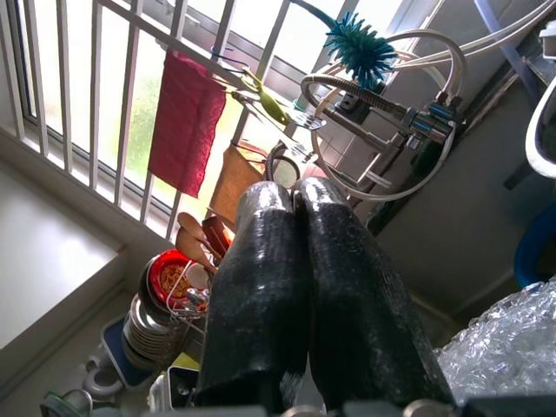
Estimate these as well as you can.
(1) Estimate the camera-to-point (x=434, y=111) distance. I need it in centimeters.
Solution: approx. 37.4cm
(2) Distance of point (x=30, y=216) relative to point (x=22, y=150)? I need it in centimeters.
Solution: approx. 23.1cm
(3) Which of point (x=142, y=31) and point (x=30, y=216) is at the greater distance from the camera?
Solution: point (x=30, y=216)
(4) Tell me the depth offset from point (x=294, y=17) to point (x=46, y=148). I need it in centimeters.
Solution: approx. 48.8cm
